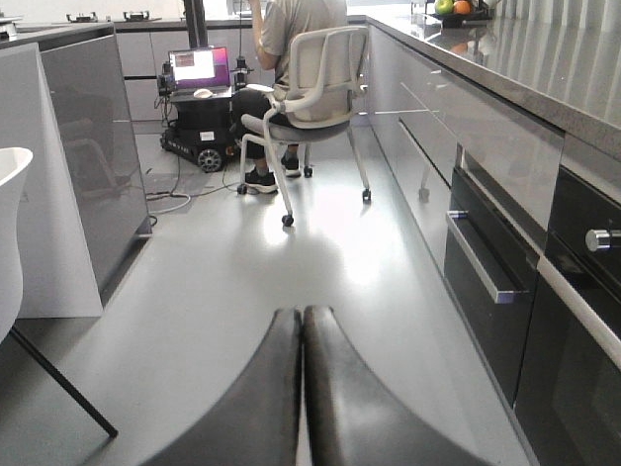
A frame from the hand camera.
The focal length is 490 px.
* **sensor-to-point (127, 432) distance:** 4.2ft.
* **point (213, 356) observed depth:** 5.0ft.
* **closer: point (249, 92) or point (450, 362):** Point (450, 362).
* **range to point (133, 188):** 6.8ft.
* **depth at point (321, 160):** 10.5ft.
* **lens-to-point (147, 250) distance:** 7.1ft.
